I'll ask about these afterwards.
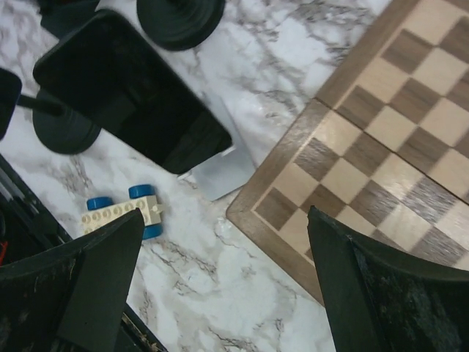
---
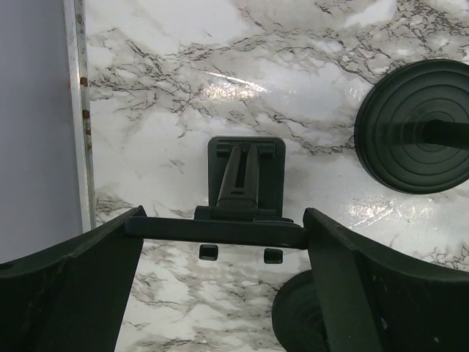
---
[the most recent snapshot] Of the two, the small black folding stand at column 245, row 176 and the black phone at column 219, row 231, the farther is the small black folding stand.
